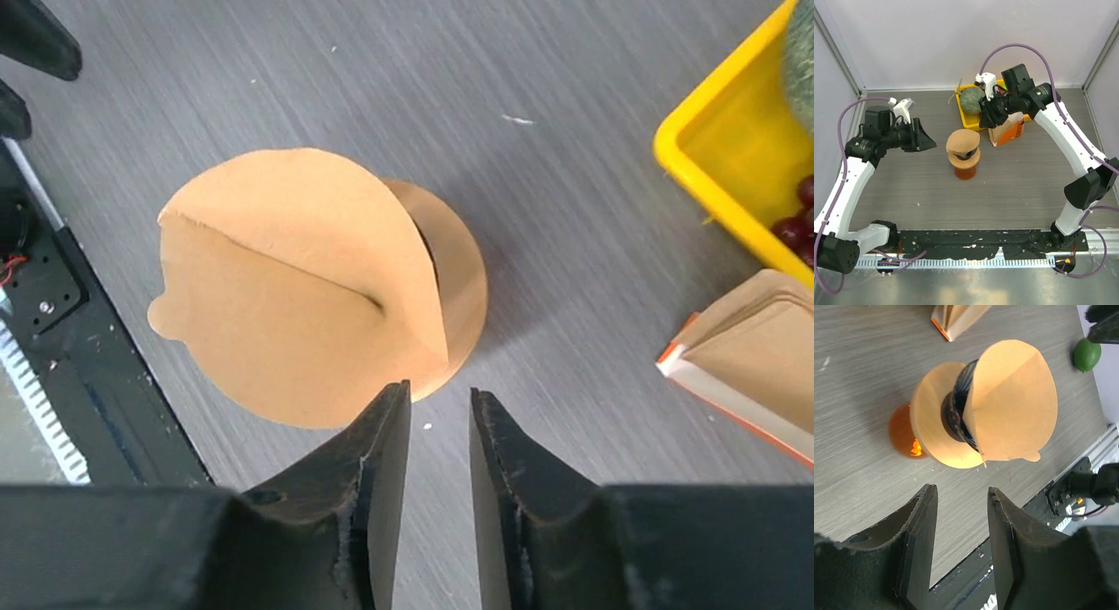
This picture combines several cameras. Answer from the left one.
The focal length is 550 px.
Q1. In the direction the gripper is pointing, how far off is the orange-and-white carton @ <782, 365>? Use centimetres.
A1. 10.8

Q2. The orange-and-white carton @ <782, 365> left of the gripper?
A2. Nope.

